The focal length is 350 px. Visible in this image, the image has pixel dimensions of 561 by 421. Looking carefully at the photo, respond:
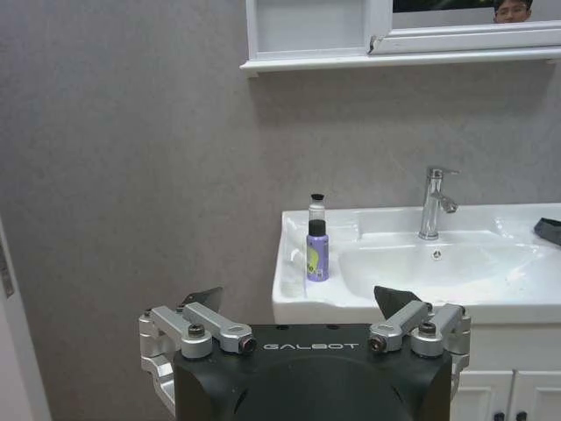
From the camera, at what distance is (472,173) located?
0.94 metres

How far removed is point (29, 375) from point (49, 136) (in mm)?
704

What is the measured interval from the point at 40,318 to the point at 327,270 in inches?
39.12

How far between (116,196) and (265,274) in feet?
1.62

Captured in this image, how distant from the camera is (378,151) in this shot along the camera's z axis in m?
0.94

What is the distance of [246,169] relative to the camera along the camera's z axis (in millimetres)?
964

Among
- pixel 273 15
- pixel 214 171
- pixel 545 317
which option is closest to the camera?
pixel 545 317

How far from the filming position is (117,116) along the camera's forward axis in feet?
3.09

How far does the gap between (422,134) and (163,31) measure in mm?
727

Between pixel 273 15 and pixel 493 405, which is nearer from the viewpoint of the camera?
pixel 493 405

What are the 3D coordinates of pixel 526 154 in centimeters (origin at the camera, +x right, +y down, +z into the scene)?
(66.1, -16.1, 92.5)

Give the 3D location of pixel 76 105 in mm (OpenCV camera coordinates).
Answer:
(-562, -297, 939)

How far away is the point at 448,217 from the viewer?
3.119 feet

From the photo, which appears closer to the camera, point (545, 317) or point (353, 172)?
point (545, 317)

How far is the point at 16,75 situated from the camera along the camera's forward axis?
92.5 centimetres

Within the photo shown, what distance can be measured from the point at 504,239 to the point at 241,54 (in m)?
0.83

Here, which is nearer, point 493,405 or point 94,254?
point 493,405

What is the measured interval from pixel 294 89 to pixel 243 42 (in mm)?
174

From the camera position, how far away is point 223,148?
95.1 centimetres

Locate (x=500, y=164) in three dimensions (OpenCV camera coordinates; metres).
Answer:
(0.598, -0.136, 0.935)

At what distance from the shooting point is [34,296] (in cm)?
109.0

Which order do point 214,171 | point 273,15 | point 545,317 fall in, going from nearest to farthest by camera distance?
point 545,317, point 273,15, point 214,171

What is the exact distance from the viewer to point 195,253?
1.04 meters
